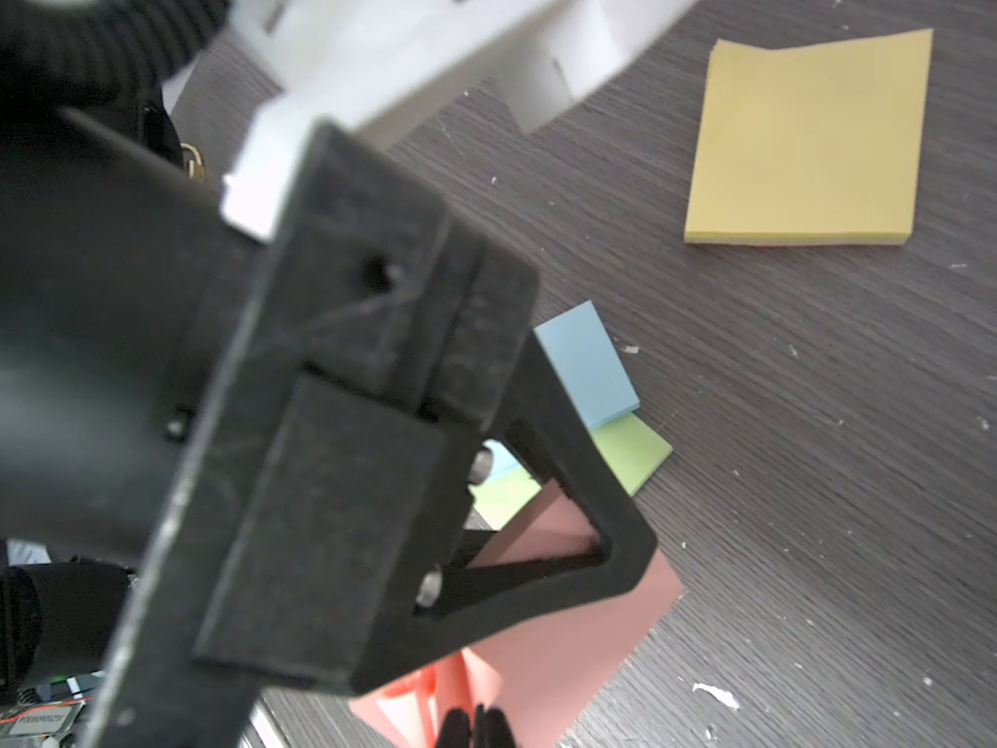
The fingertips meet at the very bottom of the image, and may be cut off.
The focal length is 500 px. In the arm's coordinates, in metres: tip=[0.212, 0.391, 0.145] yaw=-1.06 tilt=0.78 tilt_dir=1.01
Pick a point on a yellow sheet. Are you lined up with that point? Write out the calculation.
Yellow sheet: pixel (809, 136)
Spot straight below the gripper: (536, 693)
Offset right in the picture ≈ 0.085 m
Offset up in the picture ≈ 0.180 m
Picture right, in the arm's axes = (cos(yaw), sin(yaw)) = (cos(-1.06), sin(-1.06)) = (0.489, -0.872)
Picture up, in the arm's axes = (-sin(yaw), cos(yaw)) = (0.872, 0.489)
Move = offset right × picture right + offset up × picture up = 0.085 × (0.489, -0.872) + 0.180 × (0.872, 0.489) = (0.199, 0.014) m
Goal = tip + move = (0.212, 0.391) + (0.199, 0.014) = (0.411, 0.405) m
Length of the move = √(0.199² + 0.014²) = 0.199 m
Lined up (within 0.02 m)? 0.199 ≥ 0.02, so no
